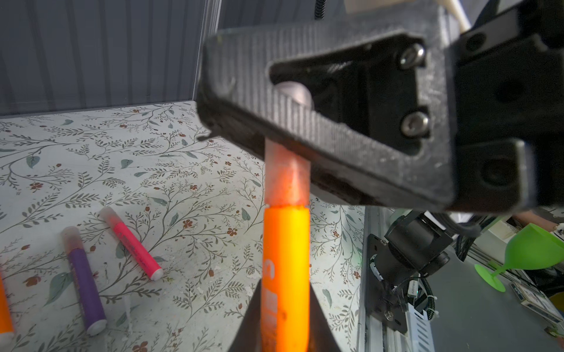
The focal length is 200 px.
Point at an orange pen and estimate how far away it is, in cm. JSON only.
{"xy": [285, 289], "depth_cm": 5.9}
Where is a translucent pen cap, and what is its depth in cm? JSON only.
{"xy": [71, 232], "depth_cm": 25.0}
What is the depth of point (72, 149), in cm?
36.5
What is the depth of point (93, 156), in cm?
37.1
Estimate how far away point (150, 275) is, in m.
0.25
